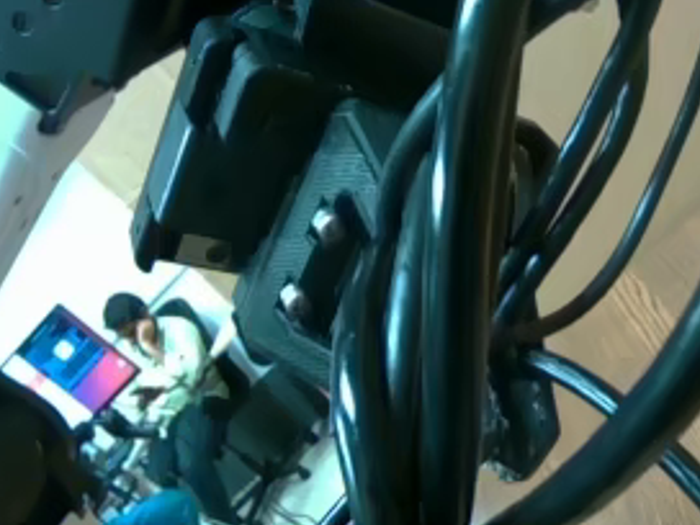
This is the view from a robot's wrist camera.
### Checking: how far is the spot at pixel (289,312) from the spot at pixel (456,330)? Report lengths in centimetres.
My estimate is 11.7 centimetres.

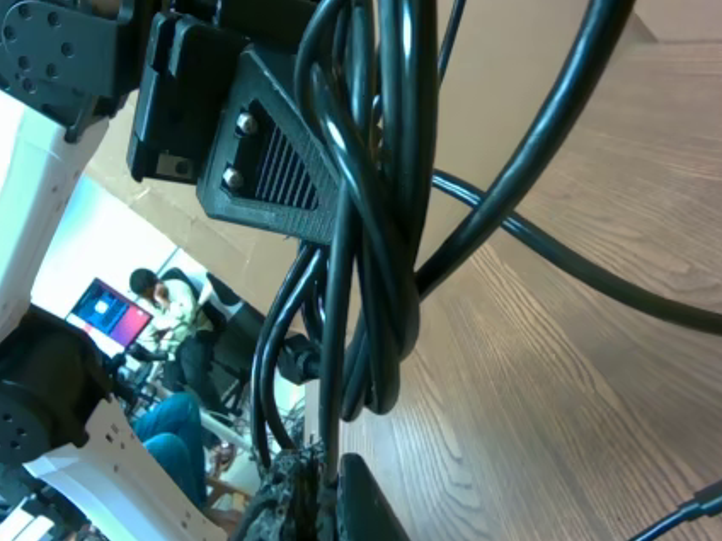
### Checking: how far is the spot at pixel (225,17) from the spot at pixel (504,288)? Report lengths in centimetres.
My estimate is 58.7 centimetres.

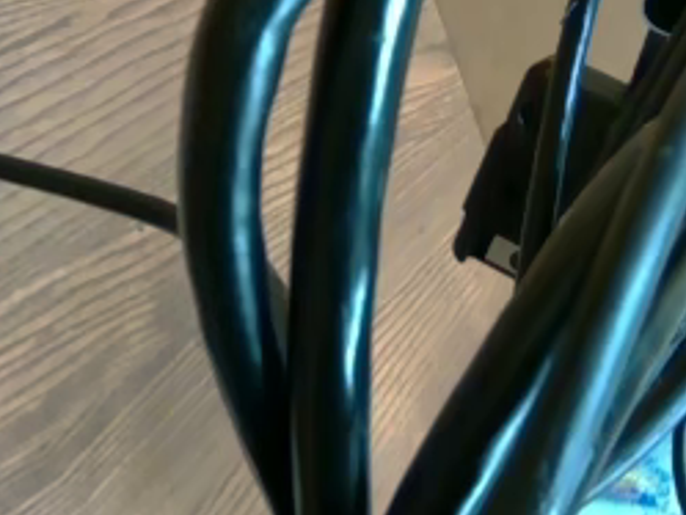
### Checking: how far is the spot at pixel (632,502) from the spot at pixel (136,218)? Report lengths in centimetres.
My estimate is 82.8 centimetres.

